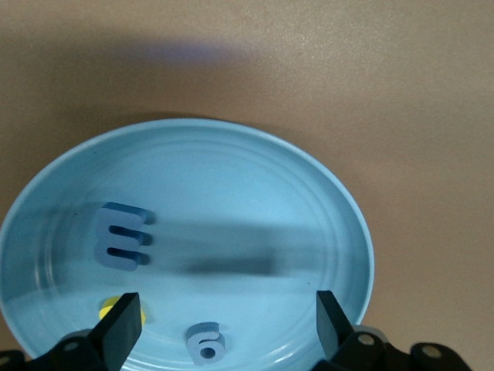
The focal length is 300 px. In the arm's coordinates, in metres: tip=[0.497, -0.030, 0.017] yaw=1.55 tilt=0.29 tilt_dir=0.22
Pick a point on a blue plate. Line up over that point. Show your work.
Blue plate: pixel (232, 178)
Where the gripper would land: (228, 272)
Offset right in the picture ≈ 0.005 m
Offset up in the picture ≈ 0.062 m
Picture right, in the arm's axes = (cos(yaw), sin(yaw)) = (cos(1.55), sin(1.55)) = (0.021, 1.000)
Picture up, in the arm's axes = (-sin(yaw), cos(yaw)) = (-1.000, 0.021)
Move = offset right · picture right + offset up · picture up = 0.005 · (0.021, 1.000) + 0.062 · (-1.000, 0.021) = (-0.062, 0.006) m
Target = tip + move = (0.497, -0.030) + (-0.062, 0.006) = (0.435, -0.024) m
Distance to move = √((-0.062)² + 0.006²) = 0.062 m
Lined up before moving (within 0.02 m)? 0.062 ≥ 0.02, so no
